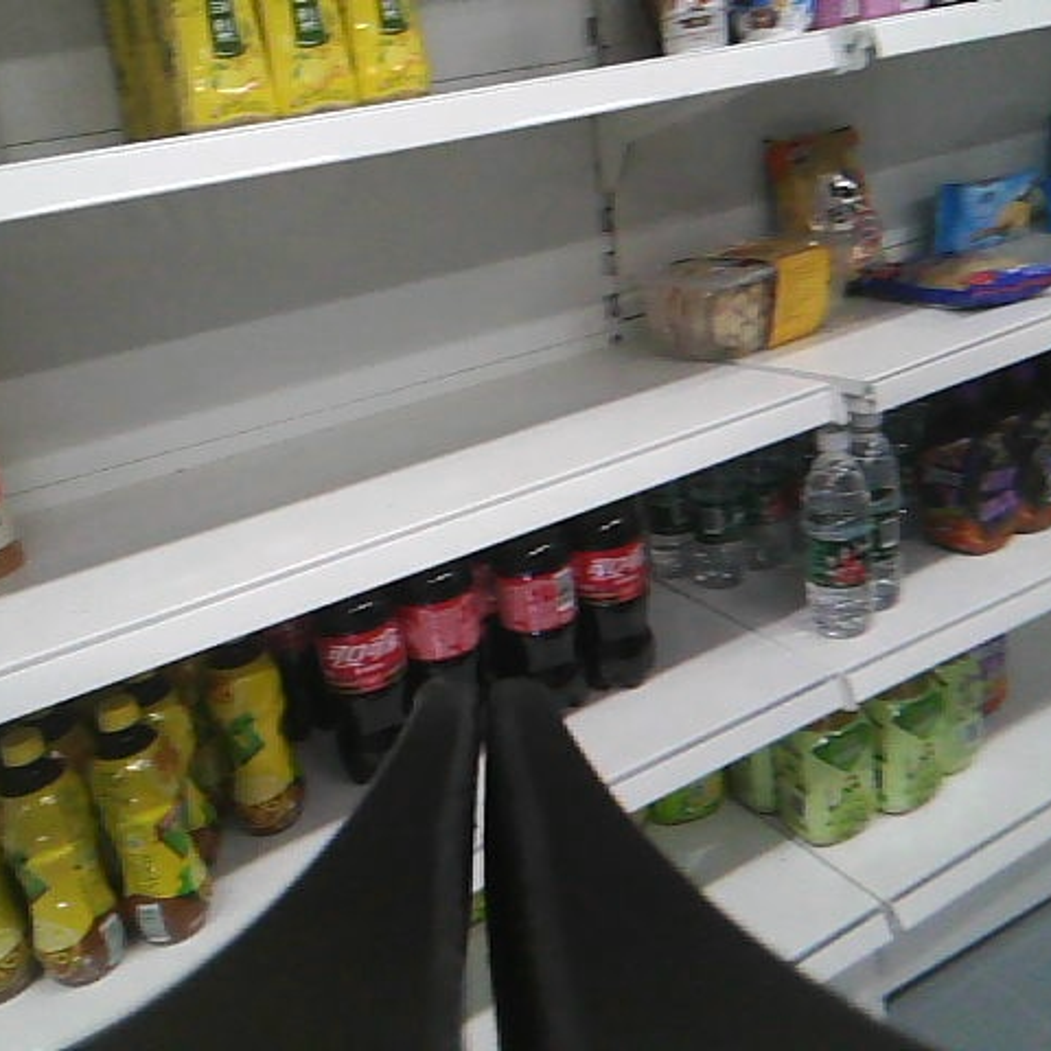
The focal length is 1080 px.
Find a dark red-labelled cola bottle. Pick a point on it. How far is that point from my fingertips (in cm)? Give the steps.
Where the fingertips would meet: pixel (478, 764), depth ≈ 12.0 cm
Dark red-labelled cola bottle: pixel (607, 537), depth ≈ 105.0 cm
Forward = object depth − fingertip depth = 105.0 − 12.0 = 93.0 cm
Right of the fingertips ≈ 12.6 cm
Down from the fingertips ≈ 1.2 cm
Straight-line distance = √(forward² + right² + down²) = √(93.0² + 12.6² + 1.2²) = 93.9 cm
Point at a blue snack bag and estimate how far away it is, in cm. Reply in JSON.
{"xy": [984, 213], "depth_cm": 136.2}
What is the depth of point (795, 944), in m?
1.092
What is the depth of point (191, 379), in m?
1.041
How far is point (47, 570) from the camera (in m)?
0.843
